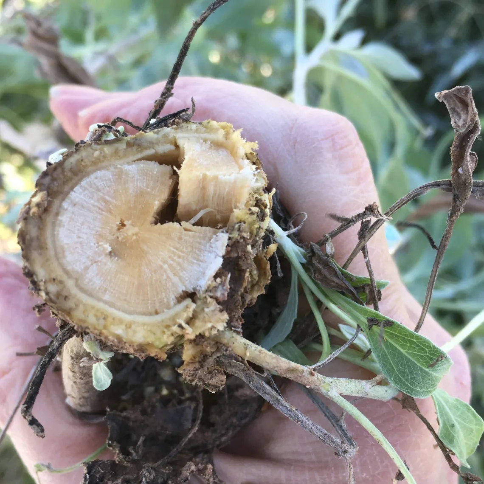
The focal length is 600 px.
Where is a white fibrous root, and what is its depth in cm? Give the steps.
Location: (150, 235)
Edge pixels: (26, 274), (270, 198)
Apparent span = √((270 - 26)² + (274 - 198)²) = 256 px
Physical span ≈ 5.2 cm
Distance = focal length · physical span / apparent span = 600 · 5.2 / 256 = 12.2 cm
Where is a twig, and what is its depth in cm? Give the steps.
Location: (301, 370)
Edge pixels: (211, 337), (387, 399)
Apparent span = √((387 - 211)² + (399 - 337)²) = 187 px
Physical span ≈ 3.8 cm
Distance = focal length · physical span / apparent span = 600 · 3.8 / 187 = 12.2 cm
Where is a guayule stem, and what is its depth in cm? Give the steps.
Location: (457, 170)
Edge pixels: (417, 331), (469, 87)
Apparent span = √((469 - 417)² + (331 - 87)²) = 249 px
Physical span ≈ 5.0 cm
Distance = focal length · physical span / apparent span = 600 · 5.0 / 249 = 12.0 cm
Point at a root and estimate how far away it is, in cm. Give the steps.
Location: (40, 375)
Edge pixels: (29, 426), (64, 325)
Apparent span = √((64 - 29)² + (426 - 325)²) = 107 px
Physical span ≈ 2.3 cm
Distance = focal length · physical span / apparent span = 600 · 2.3 / 107 = 12.9 cm
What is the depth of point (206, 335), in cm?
12.1
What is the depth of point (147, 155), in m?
0.130
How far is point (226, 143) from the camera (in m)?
0.132
